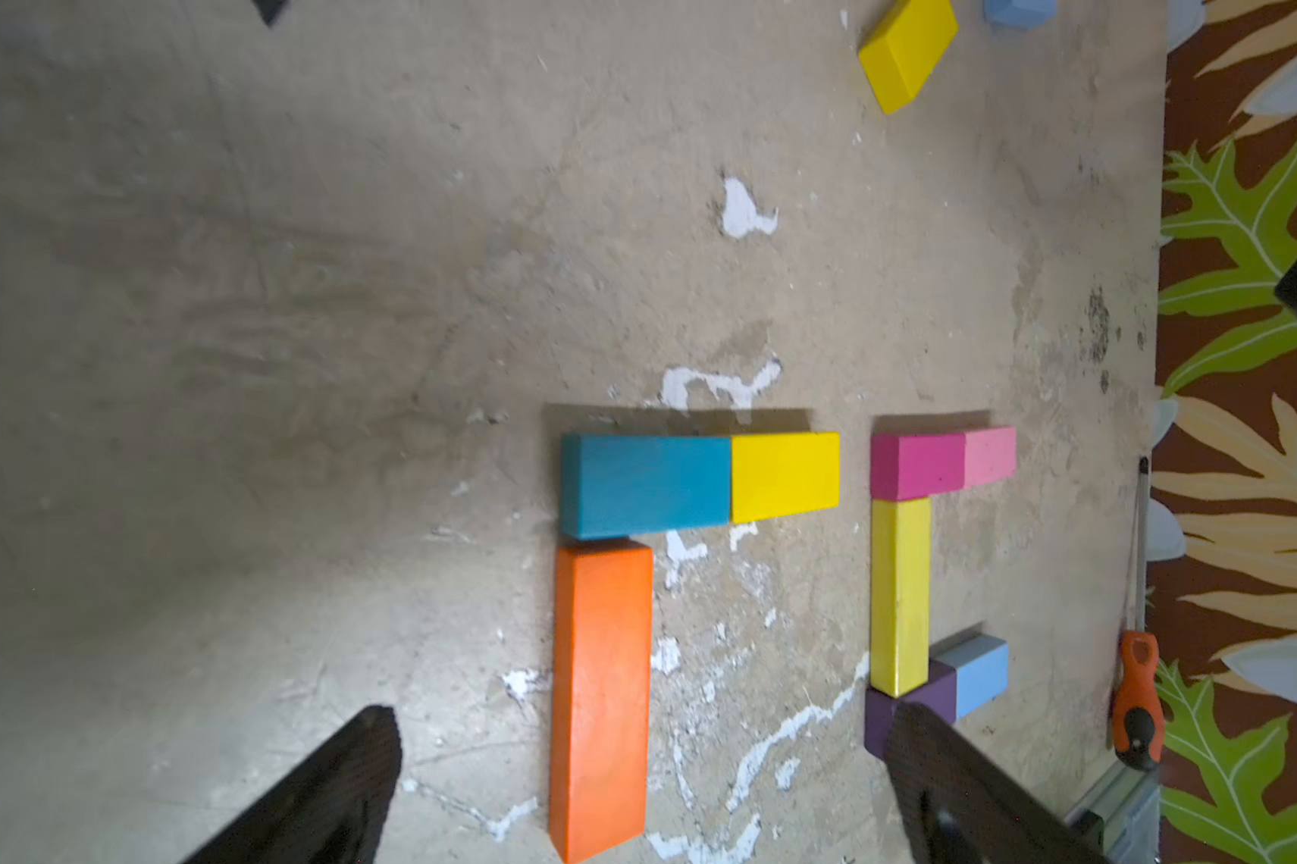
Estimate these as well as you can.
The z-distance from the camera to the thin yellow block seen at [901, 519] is 0.24 m.
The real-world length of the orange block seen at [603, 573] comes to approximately 0.09 m.
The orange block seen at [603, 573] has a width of 0.03 m.
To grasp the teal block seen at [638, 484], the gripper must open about 0.03 m.
